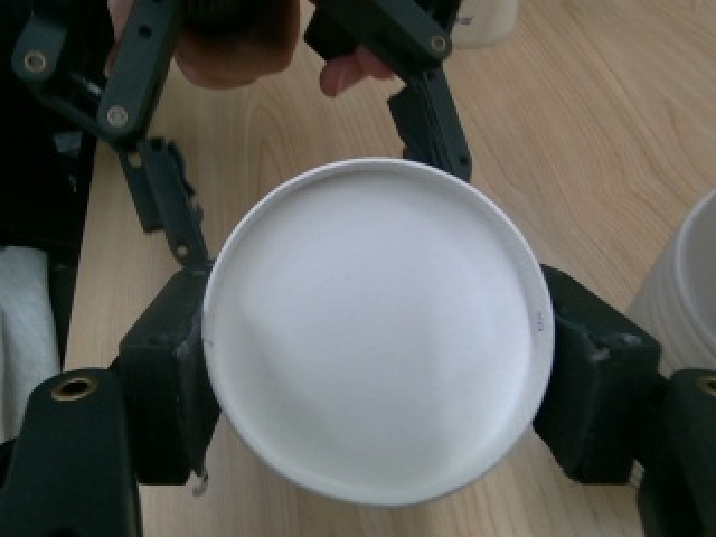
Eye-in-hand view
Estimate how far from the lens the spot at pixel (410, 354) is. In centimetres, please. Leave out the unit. 7.9
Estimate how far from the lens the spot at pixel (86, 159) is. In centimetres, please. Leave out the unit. 37.1
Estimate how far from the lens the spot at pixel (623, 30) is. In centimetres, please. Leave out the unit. 31.7
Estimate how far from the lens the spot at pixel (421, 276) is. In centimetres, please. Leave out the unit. 7.9
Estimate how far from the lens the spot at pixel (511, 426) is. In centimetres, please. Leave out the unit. 7.6
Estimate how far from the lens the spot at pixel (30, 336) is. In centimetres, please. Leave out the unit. 26.6
